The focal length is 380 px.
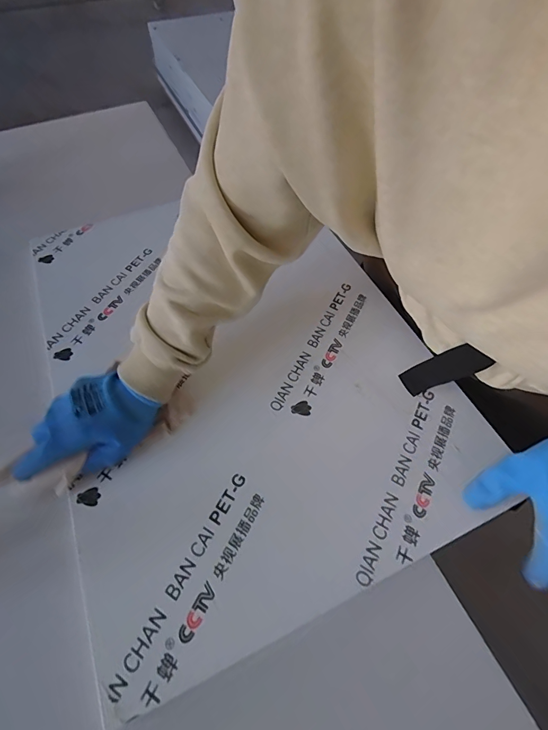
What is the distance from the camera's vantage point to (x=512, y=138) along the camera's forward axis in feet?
0.588

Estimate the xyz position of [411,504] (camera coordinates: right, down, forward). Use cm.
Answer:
(14.3, 14.5, 42.8)

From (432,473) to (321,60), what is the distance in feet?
1.330

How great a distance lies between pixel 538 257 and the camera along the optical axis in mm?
199

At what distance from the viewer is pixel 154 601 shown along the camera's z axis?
37.2 centimetres

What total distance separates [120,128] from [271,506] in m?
1.019

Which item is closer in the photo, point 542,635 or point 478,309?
point 478,309

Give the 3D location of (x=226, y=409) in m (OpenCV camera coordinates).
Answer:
(-0.059, 0.053, 0.470)

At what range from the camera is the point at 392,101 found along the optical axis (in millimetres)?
186

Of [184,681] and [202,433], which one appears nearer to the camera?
[184,681]

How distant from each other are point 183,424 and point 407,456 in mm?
260

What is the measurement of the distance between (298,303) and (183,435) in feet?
0.831

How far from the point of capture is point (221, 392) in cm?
48.1

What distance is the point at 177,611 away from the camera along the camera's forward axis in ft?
1.214

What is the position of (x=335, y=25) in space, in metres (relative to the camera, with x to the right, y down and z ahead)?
(0.031, -0.172, 0.181)

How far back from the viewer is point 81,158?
0.896 meters

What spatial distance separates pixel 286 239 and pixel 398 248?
0.143 m

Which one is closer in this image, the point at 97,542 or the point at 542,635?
the point at 97,542

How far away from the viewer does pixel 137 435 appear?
408mm

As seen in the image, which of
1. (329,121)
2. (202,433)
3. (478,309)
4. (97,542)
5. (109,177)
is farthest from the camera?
(109,177)

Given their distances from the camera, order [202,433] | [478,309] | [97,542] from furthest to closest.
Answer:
[202,433] > [97,542] > [478,309]

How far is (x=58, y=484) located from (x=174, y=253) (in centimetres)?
27.2

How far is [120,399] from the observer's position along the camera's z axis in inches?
15.73
